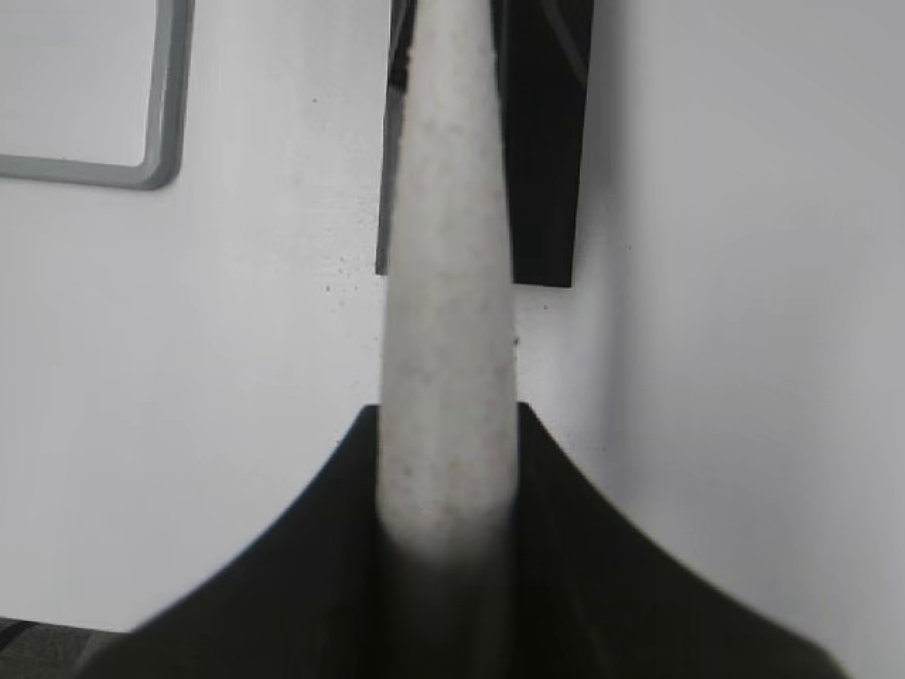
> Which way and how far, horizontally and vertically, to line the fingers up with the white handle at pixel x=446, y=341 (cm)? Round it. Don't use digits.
zero centimetres to the left / four centimetres up
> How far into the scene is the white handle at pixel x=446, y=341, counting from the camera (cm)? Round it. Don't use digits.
eight centimetres
